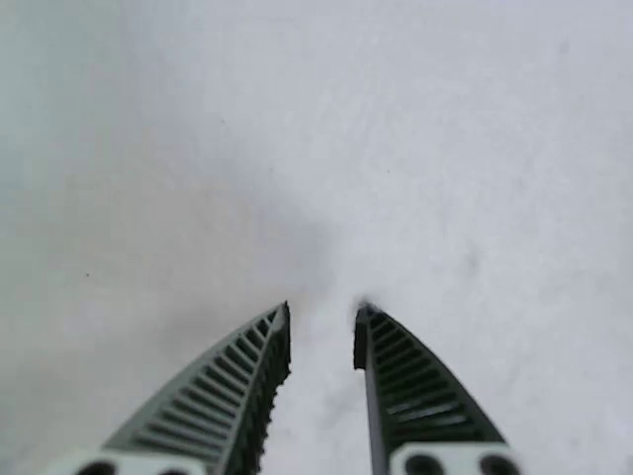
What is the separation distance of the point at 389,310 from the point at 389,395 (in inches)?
2.18

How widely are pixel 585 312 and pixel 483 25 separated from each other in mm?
103

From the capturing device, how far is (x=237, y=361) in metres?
0.107

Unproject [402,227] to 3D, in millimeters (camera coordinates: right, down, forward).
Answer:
(28, -4, 149)

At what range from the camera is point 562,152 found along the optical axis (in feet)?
0.501

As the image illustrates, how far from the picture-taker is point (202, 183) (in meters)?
0.146

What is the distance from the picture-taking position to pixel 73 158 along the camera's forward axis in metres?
0.144

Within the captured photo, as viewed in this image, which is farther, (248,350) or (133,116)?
(133,116)

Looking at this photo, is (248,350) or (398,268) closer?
(248,350)

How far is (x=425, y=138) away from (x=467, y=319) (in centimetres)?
6.2

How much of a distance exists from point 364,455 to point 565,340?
0.077 m

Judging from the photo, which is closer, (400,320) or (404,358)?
(404,358)

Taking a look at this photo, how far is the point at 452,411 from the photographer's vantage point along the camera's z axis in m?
0.088

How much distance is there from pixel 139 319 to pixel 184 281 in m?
0.018

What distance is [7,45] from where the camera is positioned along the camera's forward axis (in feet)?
0.475

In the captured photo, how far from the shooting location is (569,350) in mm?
151

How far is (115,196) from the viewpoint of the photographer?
145 mm

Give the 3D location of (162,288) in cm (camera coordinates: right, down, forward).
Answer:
(-5.0, 1.6, 14.5)

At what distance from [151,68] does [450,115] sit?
0.328ft

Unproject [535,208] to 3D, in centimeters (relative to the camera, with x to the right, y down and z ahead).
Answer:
(7.4, -1.0, 15.2)

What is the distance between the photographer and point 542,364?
15.0 centimetres
